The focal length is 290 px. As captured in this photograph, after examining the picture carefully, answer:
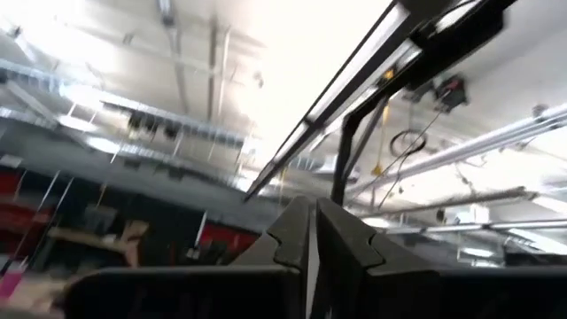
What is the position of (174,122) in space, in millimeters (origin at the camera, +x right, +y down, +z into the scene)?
(-1775, -632, 4560)

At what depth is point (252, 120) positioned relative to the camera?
4123 mm

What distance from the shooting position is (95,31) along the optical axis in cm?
307.6

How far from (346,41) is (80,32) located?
290.3 centimetres

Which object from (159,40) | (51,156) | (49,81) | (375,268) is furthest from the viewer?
(51,156)

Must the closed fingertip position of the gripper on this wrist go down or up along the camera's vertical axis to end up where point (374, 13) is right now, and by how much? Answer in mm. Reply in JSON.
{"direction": "up", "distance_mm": 1105}

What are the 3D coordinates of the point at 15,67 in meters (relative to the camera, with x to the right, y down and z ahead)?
(-3.619, -1.268, 3.810)

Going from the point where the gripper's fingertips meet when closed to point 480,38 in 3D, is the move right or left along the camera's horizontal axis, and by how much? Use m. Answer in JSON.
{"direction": "right", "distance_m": 0.369}

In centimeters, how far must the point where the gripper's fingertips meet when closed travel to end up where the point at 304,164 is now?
470.3

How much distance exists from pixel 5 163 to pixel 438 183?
6.750 meters

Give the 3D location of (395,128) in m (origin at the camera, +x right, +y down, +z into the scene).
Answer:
(1.281, -0.400, 3.329)

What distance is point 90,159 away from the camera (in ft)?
16.904

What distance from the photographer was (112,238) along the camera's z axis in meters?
4.520

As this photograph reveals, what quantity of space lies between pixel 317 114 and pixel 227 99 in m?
2.120

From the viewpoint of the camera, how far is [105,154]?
17.380 ft

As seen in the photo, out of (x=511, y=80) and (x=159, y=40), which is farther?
(x=159, y=40)

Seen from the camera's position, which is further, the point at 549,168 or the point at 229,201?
the point at 229,201

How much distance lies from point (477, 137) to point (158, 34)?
355.9 centimetres

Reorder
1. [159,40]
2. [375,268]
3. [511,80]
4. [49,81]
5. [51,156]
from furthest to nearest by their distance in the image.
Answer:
1. [51,156]
2. [49,81]
3. [159,40]
4. [511,80]
5. [375,268]

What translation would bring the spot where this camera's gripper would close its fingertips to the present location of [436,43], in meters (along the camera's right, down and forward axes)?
(0.309, -0.270, 0.491)

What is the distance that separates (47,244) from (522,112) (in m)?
6.099

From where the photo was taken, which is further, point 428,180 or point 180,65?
point 428,180

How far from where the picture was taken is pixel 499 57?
2198mm

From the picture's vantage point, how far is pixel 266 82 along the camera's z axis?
10.617ft

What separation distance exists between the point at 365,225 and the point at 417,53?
683 mm

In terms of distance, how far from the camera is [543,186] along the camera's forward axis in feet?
11.348

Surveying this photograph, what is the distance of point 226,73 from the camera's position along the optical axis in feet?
10.678
